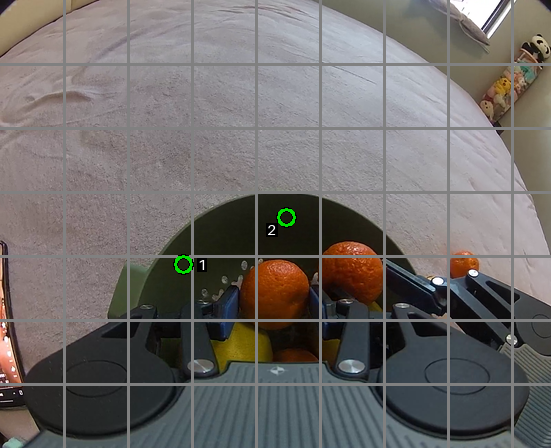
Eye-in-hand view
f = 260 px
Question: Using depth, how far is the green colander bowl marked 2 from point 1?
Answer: Approx. 8.1 centimeters.

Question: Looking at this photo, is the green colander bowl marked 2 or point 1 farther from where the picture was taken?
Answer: The green colander bowl marked 2.

